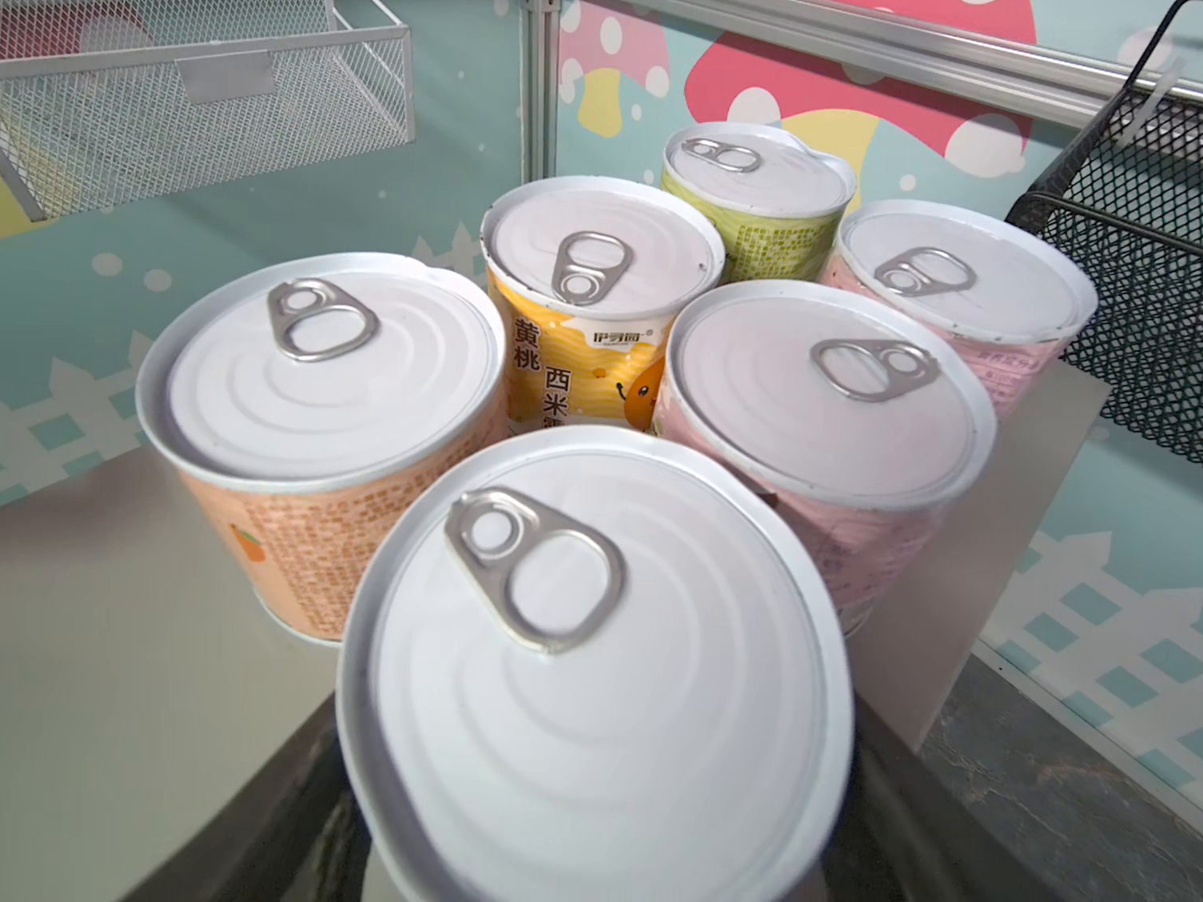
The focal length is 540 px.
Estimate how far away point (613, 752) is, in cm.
7.2
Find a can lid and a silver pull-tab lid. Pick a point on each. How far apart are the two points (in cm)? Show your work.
Can lid: pixel (977, 277), depth ≈ 16.6 cm
Silver pull-tab lid: pixel (491, 556), depth ≈ 9.0 cm
Offset across the image ≈ 14.8 cm
Depth offset = 16.6 - 9.0 = 7.6 cm
Straight-line distance = sqrt(offset across the image^2 + depth offset^2) = sqrt(14.8^2 + 7.6^2) = 16.6 cm
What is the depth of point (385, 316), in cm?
13.4
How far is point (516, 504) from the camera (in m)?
0.097
